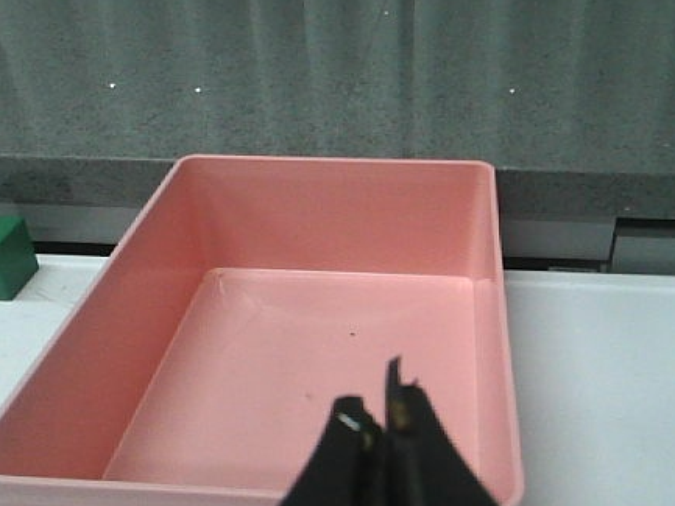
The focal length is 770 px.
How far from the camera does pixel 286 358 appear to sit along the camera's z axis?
1.759 feet

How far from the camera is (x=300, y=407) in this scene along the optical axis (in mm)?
496

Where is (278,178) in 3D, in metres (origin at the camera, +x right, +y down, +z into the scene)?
(-0.045, -0.057, 0.583)

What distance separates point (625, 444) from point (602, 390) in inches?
1.89

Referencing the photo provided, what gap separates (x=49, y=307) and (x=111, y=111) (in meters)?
0.193

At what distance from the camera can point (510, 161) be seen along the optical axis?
0.587 meters

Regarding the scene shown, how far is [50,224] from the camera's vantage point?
66.3cm

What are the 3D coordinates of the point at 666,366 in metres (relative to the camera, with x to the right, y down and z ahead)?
(0.224, 0.078, 0.519)

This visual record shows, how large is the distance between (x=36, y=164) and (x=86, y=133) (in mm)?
53

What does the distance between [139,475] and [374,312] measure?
207 millimetres

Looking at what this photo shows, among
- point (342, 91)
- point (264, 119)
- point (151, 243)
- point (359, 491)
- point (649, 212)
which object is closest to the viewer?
point (359, 491)

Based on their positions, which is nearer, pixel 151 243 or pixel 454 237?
pixel 151 243

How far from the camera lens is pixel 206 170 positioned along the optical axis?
1.925ft

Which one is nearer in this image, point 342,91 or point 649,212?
point 649,212

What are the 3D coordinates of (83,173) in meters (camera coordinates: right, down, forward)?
(-0.202, -0.063, 0.621)

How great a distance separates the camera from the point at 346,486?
0.086 meters

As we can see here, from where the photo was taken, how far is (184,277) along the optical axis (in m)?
0.583

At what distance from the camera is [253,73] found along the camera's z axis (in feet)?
2.540

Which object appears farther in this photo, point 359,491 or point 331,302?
point 331,302

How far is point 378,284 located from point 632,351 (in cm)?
19.5

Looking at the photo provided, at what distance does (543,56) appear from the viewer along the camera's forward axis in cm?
79.3

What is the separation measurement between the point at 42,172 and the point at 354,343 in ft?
0.951

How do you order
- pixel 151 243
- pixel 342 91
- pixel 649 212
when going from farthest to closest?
pixel 342 91 → pixel 649 212 → pixel 151 243
